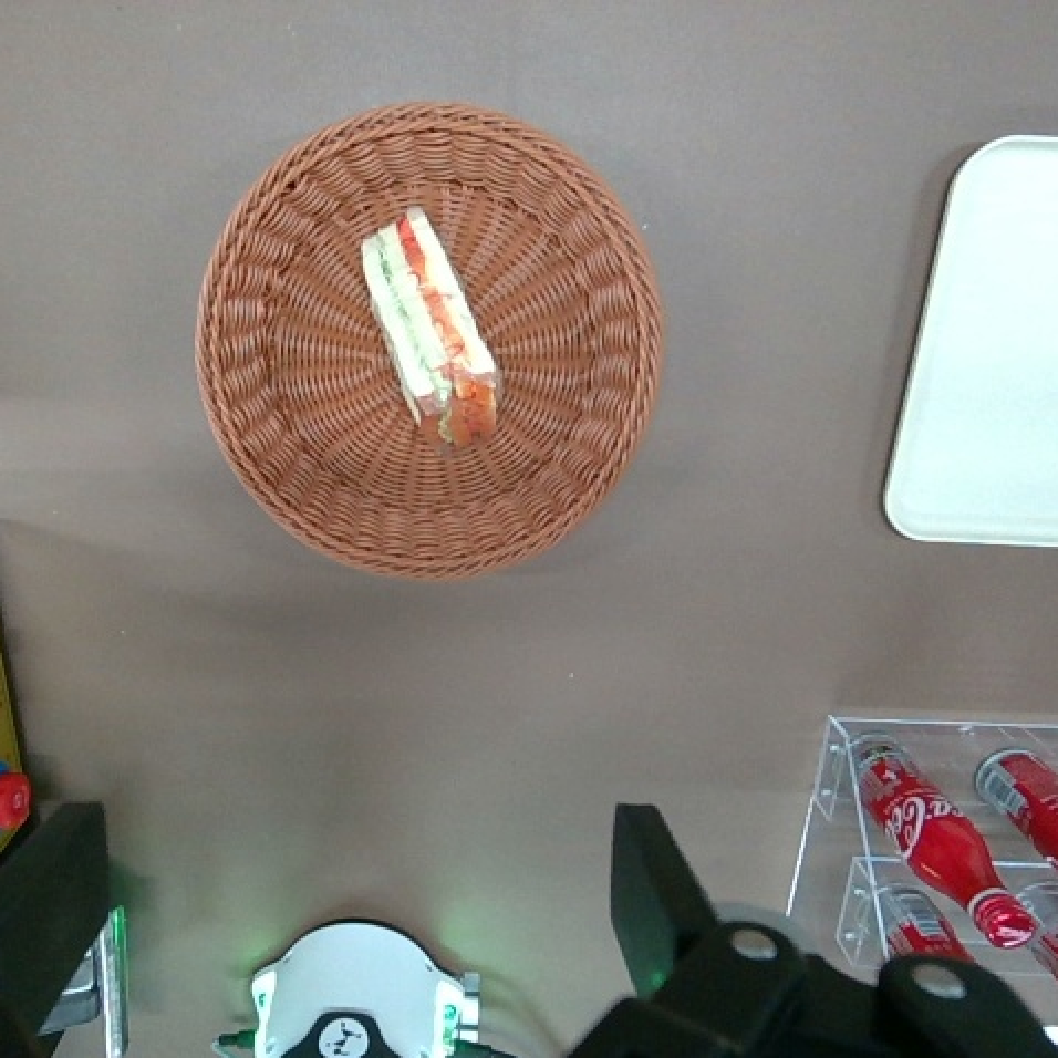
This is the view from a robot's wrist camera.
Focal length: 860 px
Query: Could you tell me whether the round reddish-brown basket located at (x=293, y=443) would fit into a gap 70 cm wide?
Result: Yes
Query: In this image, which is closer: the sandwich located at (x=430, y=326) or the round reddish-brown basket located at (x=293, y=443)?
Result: The sandwich
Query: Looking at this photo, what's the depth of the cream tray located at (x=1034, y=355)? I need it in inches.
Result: 22.6 in
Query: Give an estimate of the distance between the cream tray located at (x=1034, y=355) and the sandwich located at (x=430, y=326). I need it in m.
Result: 0.416 m
